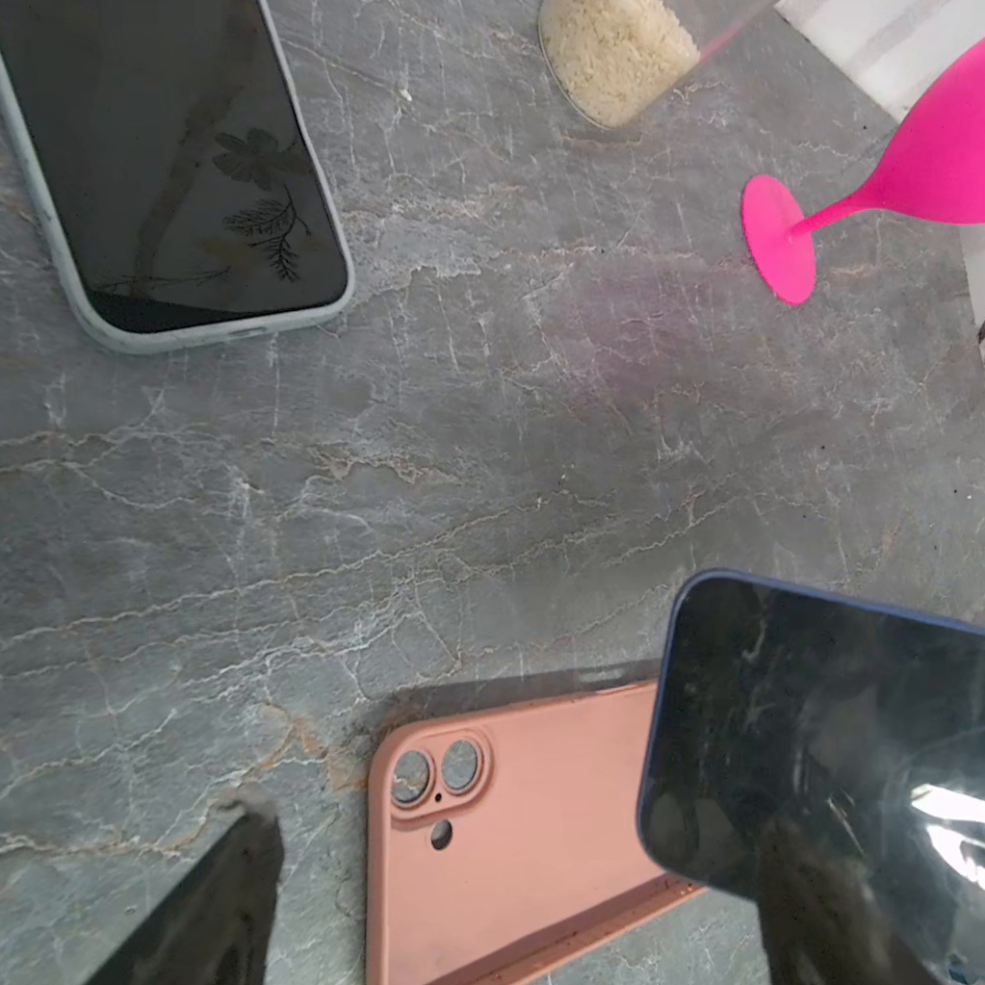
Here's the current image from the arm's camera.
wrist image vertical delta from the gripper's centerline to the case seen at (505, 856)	Down: 0.11m.
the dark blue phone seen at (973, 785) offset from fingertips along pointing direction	0.04m.
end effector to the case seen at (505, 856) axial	0.07m.
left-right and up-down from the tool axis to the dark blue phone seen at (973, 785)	Right: 0.10m; down: 0.03m.
